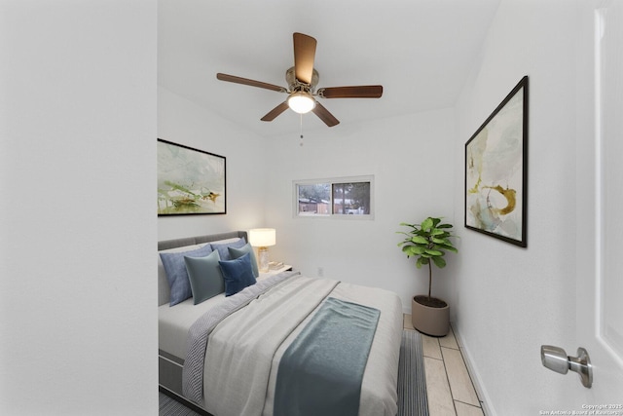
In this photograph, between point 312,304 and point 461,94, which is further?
point 461,94

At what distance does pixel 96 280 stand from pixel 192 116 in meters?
2.58

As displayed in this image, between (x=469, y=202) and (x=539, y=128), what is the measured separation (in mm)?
1054

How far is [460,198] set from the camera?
2.29 meters

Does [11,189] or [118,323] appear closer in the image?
[11,189]

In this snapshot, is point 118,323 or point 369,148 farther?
point 369,148

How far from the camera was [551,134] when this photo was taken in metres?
0.90

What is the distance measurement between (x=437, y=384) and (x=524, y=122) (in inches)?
76.5

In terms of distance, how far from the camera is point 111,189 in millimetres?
503

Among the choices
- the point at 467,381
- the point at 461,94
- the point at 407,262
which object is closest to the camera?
the point at 467,381

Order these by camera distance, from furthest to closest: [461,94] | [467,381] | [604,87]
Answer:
1. [461,94]
2. [467,381]
3. [604,87]

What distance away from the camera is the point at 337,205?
11.0 ft

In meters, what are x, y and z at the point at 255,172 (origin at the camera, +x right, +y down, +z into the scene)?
(-0.91, -0.57, 3.56)

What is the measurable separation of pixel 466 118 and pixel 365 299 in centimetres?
195

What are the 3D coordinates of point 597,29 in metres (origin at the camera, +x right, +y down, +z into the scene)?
(0.67, -0.42, 0.51)

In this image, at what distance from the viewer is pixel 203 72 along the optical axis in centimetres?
200

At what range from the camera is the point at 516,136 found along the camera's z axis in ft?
3.79

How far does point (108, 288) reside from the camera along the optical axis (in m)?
0.50

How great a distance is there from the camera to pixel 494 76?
4.76 feet

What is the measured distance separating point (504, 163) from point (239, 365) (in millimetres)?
1946

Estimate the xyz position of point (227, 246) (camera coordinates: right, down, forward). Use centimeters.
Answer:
(-97, 45, 251)

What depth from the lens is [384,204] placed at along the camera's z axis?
9.86 ft

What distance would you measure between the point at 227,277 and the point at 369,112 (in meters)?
2.55
